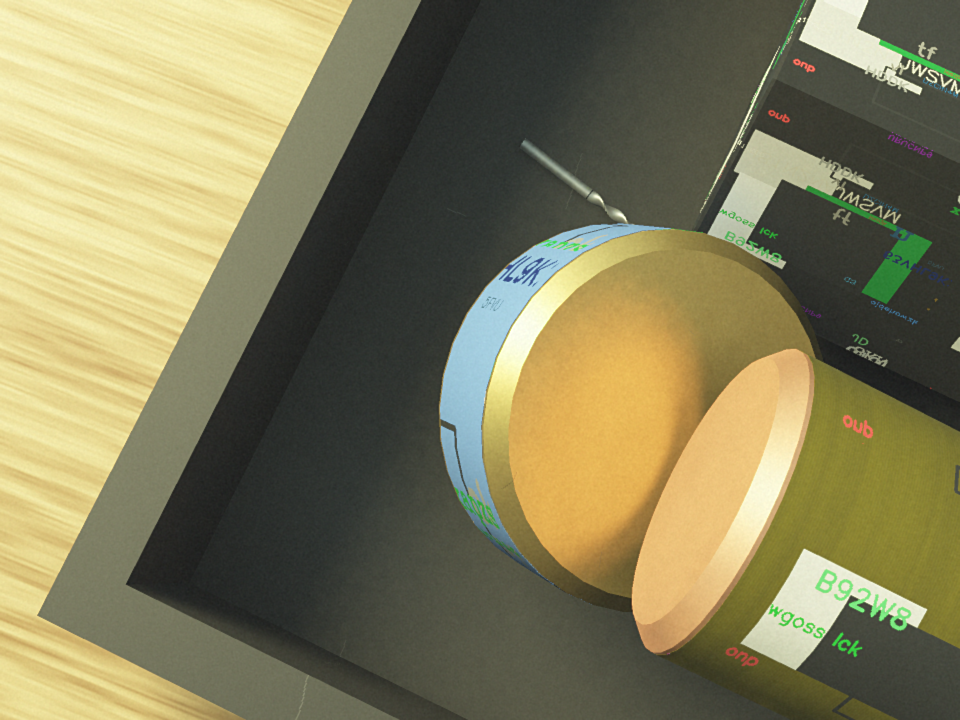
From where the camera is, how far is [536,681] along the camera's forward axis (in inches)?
15.66

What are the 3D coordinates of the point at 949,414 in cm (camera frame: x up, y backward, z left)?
(-1.4, -40.6, -12.2)

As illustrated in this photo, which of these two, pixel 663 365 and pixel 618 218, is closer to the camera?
pixel 663 365

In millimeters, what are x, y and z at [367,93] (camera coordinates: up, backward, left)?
(59, -344, 25)

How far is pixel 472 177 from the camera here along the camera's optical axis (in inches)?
16.36

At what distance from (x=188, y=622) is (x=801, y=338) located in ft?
0.48

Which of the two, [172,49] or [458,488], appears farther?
[172,49]

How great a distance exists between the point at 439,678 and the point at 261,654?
0.08 metres

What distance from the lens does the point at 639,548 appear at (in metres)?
0.34

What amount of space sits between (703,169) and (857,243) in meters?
0.08

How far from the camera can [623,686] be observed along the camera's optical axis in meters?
0.40

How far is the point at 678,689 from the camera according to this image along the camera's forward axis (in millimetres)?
397

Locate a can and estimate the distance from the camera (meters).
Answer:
(599,389), 0.331 meters

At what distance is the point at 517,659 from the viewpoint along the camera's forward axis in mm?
398

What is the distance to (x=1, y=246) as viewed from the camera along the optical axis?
0.42 metres

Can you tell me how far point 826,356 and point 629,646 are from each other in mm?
91

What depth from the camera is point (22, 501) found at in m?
0.41

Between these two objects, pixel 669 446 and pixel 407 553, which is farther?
pixel 407 553
